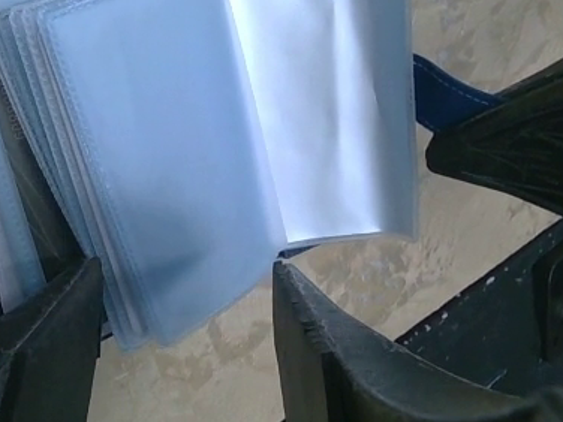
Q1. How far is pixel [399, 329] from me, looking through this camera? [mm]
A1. Its depth is about 281 millimetres.

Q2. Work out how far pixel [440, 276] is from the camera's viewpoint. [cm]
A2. Maybe 30 centimetres.

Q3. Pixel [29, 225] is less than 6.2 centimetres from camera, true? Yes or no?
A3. No.

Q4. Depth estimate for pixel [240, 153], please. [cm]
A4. Approximately 17 centimetres.

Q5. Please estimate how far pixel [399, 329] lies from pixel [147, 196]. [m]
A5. It's about 0.17 metres.

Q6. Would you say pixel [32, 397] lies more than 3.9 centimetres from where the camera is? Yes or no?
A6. Yes.

